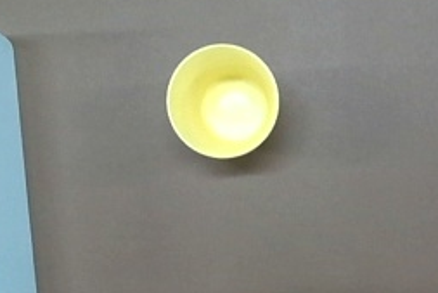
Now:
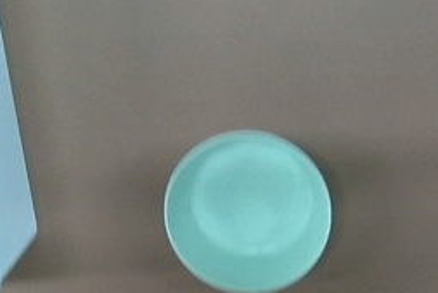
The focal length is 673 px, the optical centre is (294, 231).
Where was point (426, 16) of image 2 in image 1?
[404, 202]
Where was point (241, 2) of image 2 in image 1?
[242, 191]
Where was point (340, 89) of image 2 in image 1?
[329, 264]
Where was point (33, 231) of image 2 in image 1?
out of view
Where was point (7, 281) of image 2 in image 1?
out of view
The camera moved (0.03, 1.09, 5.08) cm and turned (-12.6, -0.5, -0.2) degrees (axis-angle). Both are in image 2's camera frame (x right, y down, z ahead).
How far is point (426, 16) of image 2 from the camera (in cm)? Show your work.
Same point in image 1: (404, 202)
Lens distortion: small
Without the rotation = (404, 202) rotated by (12.6, 0.5, 0.2) degrees = (414, 50)
Disparity in y = 50 - 16 = 34 px
Pixels from centre = 50 - 231 = -181 px
Depth = (focal length * move down - pixels from centre * move ahead) / disparity = (673 * 1.09 - (-181) * 5.08) / 34 = (733.57 - (-919.48)) / 34 = 1653.05 / 34 = 48.6 cm
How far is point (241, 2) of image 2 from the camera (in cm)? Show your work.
Same point in image 1: (242, 191)
Lens distortion: small
Without the rotation = (242, 191) rotated by (12.6, 0.5, 0.2) degrees = (246, 38)
Disparity in y = 38 - 2 = 36 px
Pixels from centre = 38 - 231 = -193 px
Depth = (focal length * move down - pixels from centre * move ahead) / disparity = (673 * 1.09 - (-193) * 5.08) / 36 = (733.57 - (-980.44)) / 36 = 1714.01 / 36 = 47.6 cm
